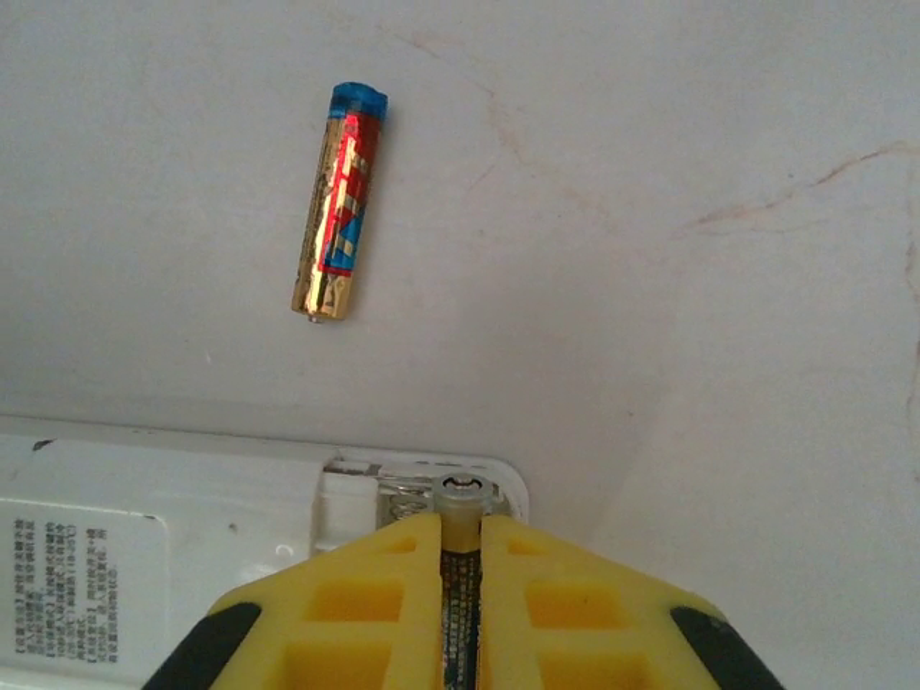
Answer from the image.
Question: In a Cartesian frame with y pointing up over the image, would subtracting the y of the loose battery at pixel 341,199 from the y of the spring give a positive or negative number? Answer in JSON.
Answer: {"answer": "negative"}

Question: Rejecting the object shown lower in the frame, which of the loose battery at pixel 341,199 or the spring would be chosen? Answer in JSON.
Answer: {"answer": "the loose battery"}

